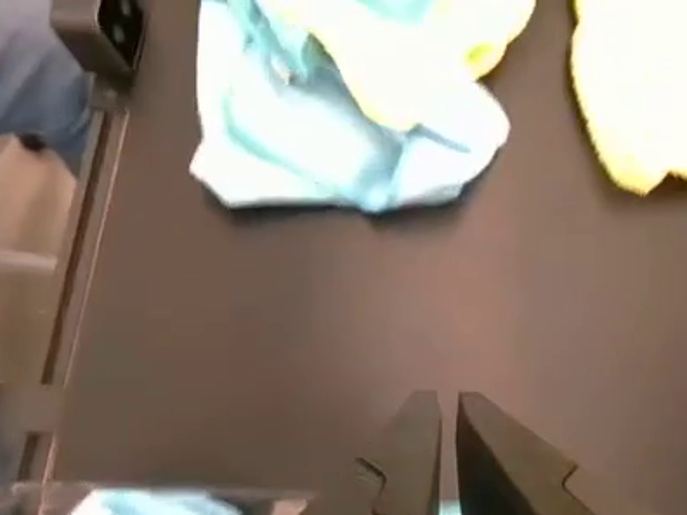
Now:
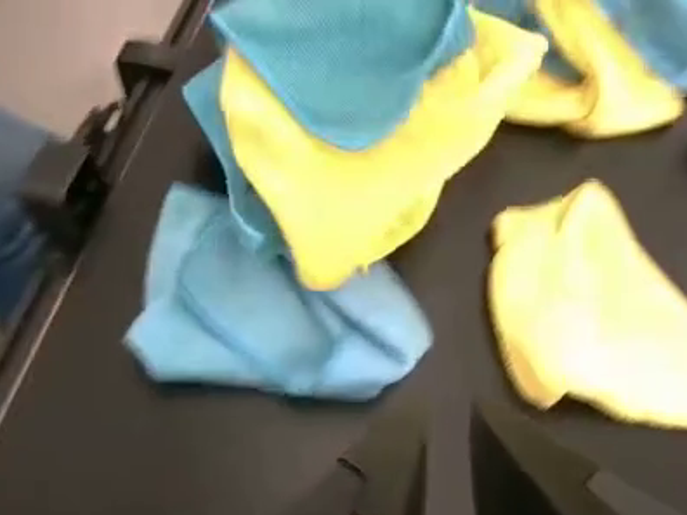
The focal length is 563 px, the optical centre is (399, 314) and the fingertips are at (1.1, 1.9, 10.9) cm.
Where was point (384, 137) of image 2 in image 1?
out of view
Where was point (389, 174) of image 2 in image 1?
out of view
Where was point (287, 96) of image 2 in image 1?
out of view
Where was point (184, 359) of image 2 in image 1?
[252, 185]
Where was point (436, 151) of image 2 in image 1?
out of view
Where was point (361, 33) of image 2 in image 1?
out of view
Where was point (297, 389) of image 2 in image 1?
[372, 205]
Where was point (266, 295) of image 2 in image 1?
[321, 109]
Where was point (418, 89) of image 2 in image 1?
out of view
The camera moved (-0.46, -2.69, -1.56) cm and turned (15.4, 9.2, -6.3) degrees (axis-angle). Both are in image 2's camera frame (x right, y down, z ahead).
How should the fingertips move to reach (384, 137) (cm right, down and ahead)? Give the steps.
Match in image 1: out of view, so can't triangulate
Estimated depth ≈ 29.5 cm
Right of the camera = (x − centre x) × depth ÷ focal length = (384 − 399) × 29.5 ÷ 563 = -0.8 cm
Down from the camera = (y − centre y) × depth ÷ focal length = (137 − 314) × 29.5 ÷ 563 = -9.3 cm
Offset = (right, down, depth) − fingertips = (-0.8, -9.3, 29.5) − (1.1, 1.9, 10.9) = (-1.9, -11.2, 18.6) cm
Would closing now pinch that exact spot? no
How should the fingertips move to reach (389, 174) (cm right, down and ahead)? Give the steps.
Match in image 1: out of view, so can't triangulate
Estimated depth ≈ 30.7 cm
Right of the camera = (x − centre x) × depth ÷ focal length = (389 − 399) × 30.7 ÷ 563 = -0.5 cm
Down from the camera = (y − centre y) × depth ÷ focal length = (174 − 314) × 30.7 ÷ 563 = -7.6 cm
Offset = (right, down, depth) − fingertips = (-0.5, -7.6, 30.7) − (1.1, 1.9, 10.9) = (-1.6, -9.5, 19.8) cm
Would closing now pinch that exact spot? no
